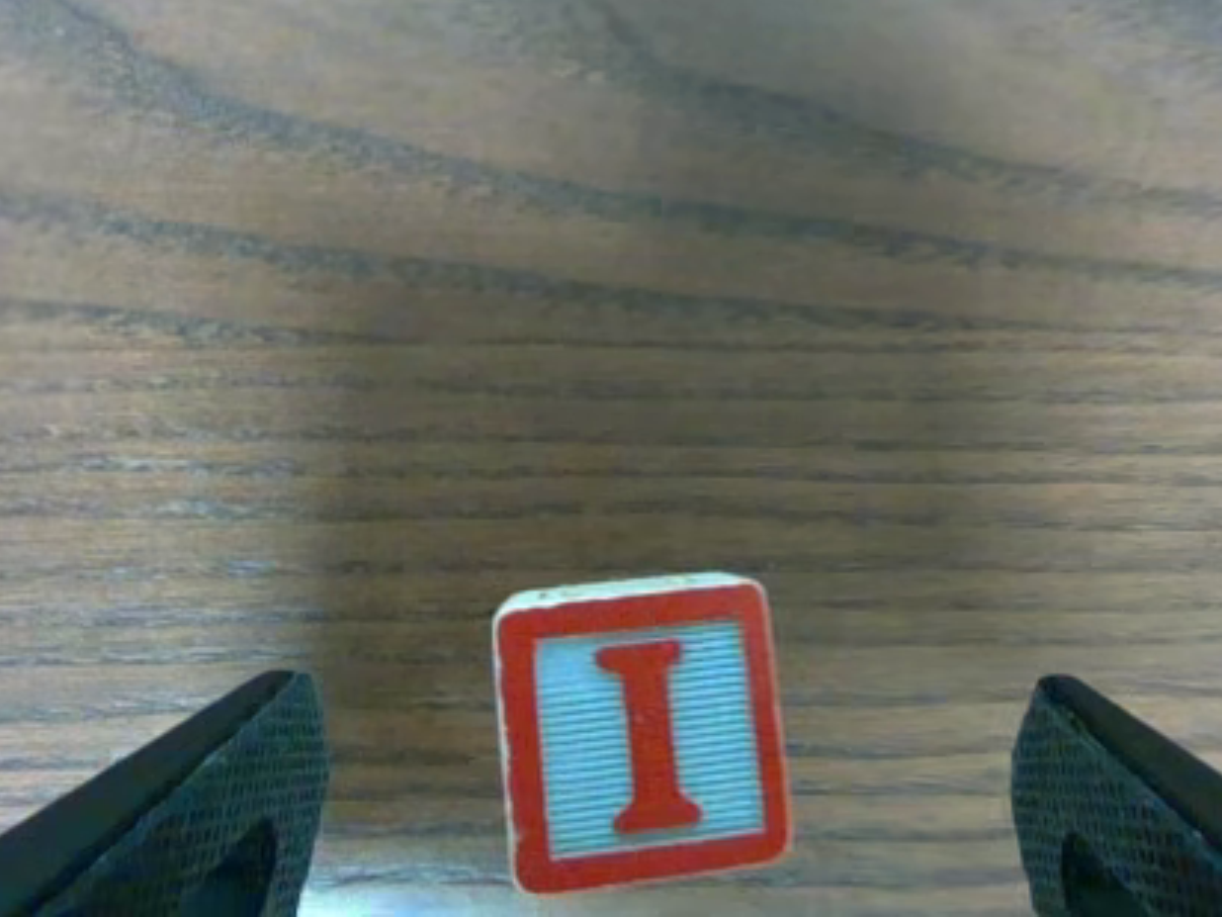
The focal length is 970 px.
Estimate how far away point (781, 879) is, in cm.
13.1
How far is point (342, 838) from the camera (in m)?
0.126
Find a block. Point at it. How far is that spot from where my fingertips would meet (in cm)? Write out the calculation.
Where the fingertips would meet: pixel (654, 724), depth ≈ 9.5 cm
Block: pixel (639, 704), depth ≈ 10.0 cm
Ahead = object depth - fingertip depth = 10.0 - 9.5 = 0.5 cm
Right of the fingertips ≈ -0.2 cm
Down from the fingertips ≈ 0.0 cm
Distance = sqrt(ahead^2 + right^2 + down^2) = sqrt(0.5^2 + (-0.2)^2 + 0.0^2) = 0.5 cm
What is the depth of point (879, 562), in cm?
14.0
